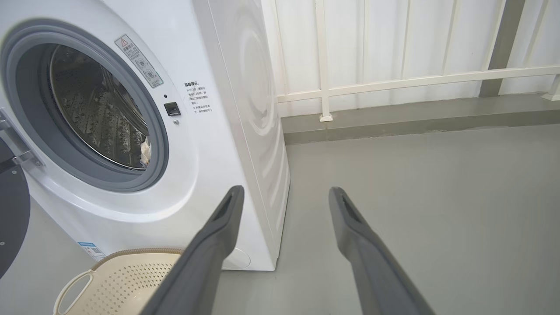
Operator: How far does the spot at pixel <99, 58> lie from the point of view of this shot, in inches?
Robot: I'd estimate 12.3in.
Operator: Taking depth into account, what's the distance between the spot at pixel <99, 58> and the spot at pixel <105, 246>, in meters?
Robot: Just about 0.516m.
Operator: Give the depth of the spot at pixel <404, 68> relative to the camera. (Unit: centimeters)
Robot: 99.6cm from the camera.
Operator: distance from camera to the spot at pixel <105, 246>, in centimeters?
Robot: The depth is 57.0cm.
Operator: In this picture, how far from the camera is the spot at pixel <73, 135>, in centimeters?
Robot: It's roughly 47.8cm from the lens.
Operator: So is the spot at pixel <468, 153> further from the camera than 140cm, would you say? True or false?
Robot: False
